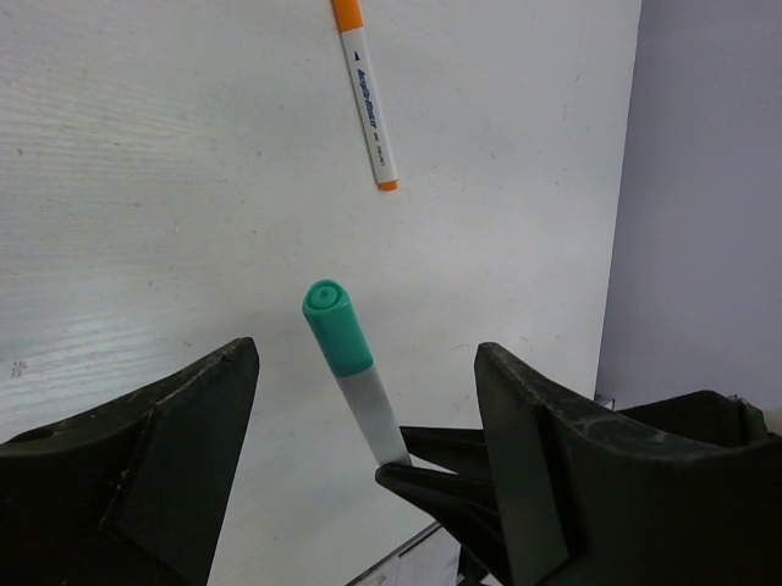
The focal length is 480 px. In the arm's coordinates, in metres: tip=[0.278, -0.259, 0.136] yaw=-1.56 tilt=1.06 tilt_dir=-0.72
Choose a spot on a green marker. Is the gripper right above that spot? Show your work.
Green marker: pixel (326, 308)
Spot straight below the gripper: (184, 305)
Gap right in the image ≈ -0.024 m (as if seen from straight overhead; perspective puts the point's pixel right of the landing spot)
Gap up in the image ≈ 0.018 m
Image right, in the arm's axes = (cos(yaw), sin(yaw)) = (cos(-1.56), sin(-1.56)) = (0.011, -1.000)
Image up, in the arm's axes = (-sin(yaw), cos(yaw)) = (1.000, 0.011)
Move = gap right × image right + gap up × image up = -0.024 × (0.011, -1.000) + 0.018 × (1.000, 0.011) = (0.018, 0.024) m
Target = tip + move = (0.278, -0.259) + (0.018, 0.024) = (0.296, -0.235) m
Distance to move = √(0.018² + 0.024²) = 0.030 m
Lined up (within 0.02 m)? 0.030 ≥ 0.02, so no
